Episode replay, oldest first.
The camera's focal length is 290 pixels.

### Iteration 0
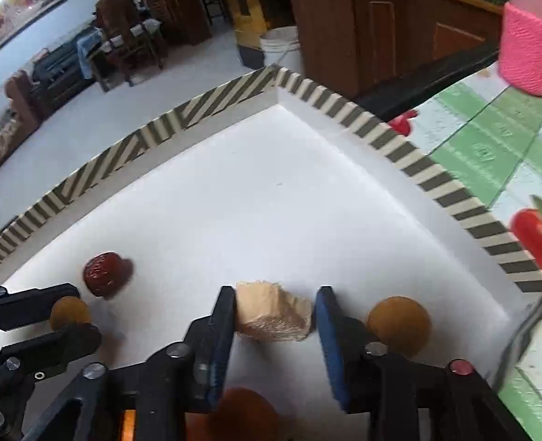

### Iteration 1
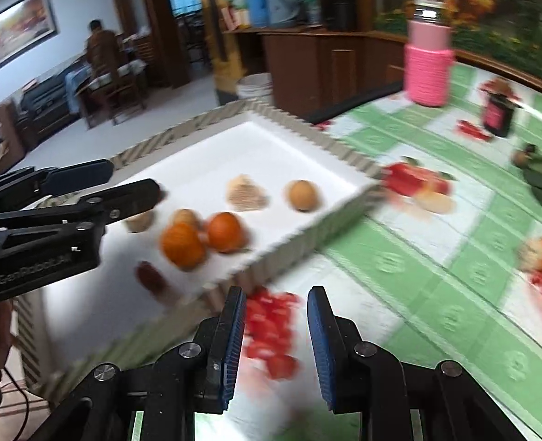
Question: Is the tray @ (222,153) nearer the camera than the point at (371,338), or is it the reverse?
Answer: the point at (371,338)

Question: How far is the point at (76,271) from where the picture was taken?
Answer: approximately 9.3 centimetres

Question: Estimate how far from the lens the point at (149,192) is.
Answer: approximately 15.5 centimetres

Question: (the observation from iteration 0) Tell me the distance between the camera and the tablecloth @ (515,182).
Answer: approximately 15.0 centimetres

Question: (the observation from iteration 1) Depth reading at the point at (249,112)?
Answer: approximately 36.3 centimetres

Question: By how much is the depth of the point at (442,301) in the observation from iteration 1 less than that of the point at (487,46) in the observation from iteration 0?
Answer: 10.6 centimetres

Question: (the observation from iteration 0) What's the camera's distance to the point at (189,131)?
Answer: approximately 19.0 centimetres

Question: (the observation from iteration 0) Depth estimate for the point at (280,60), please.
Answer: approximately 154.6 centimetres

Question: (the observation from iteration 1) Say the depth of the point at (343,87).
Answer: approximately 137.9 centimetres

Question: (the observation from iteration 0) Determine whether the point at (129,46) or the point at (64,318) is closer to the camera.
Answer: the point at (64,318)

